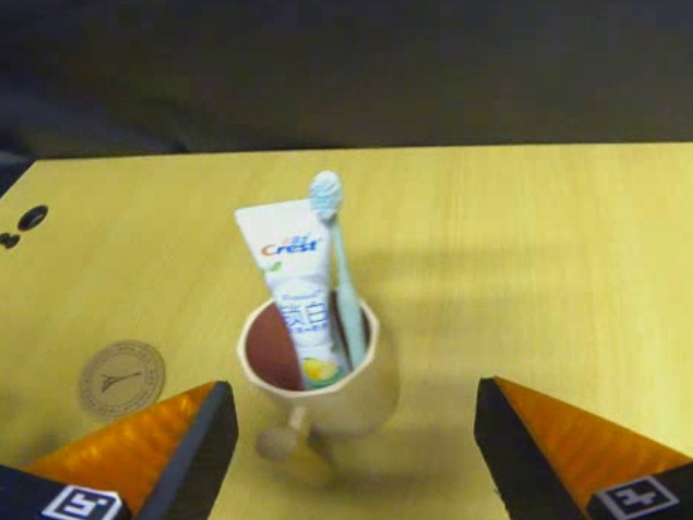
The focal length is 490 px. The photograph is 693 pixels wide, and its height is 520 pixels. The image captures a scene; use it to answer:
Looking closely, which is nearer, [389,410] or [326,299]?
[326,299]

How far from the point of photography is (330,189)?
0.727 ft

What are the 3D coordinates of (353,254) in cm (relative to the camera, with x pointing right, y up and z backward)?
(0.6, 0.5, -40.8)

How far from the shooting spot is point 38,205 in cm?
59.6

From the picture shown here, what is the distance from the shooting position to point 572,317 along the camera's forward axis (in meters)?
0.312

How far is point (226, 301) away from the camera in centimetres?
40.4

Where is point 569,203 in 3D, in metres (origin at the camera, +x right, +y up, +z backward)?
(0.194, 0.048, -0.382)

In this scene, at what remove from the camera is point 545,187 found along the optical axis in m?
0.401

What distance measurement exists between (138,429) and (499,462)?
9.9cm

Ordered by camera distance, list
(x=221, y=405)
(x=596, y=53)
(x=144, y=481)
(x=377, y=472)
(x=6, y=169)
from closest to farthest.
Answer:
(x=144, y=481)
(x=221, y=405)
(x=377, y=472)
(x=596, y=53)
(x=6, y=169)

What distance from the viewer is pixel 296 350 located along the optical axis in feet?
0.870

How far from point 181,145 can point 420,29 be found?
13.51 inches

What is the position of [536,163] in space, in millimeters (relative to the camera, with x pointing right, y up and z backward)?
(182, 98, -423)

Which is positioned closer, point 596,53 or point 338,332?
point 338,332

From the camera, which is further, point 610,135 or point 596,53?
point 610,135

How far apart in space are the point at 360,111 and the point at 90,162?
0.455 meters

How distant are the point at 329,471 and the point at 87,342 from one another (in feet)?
0.887

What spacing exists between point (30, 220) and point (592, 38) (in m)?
0.715

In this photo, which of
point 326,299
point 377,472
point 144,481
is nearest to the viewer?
point 144,481

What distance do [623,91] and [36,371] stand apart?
61.6 centimetres

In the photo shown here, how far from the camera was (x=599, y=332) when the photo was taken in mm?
297

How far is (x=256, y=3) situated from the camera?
12.59 inches

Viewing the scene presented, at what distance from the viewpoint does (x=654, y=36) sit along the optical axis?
0.936ft
